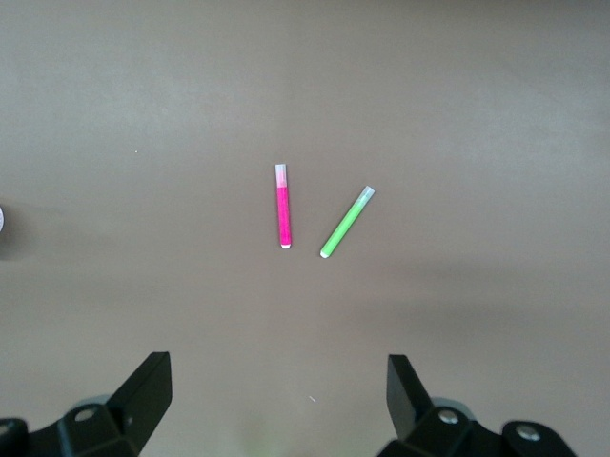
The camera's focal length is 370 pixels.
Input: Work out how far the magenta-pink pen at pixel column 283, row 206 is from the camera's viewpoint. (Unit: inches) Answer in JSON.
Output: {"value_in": 22.8}
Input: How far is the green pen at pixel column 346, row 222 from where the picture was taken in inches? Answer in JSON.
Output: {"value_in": 22.9}
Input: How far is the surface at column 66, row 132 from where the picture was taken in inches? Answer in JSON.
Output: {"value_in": 22.4}
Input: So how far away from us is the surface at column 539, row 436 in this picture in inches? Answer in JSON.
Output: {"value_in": 3.7}
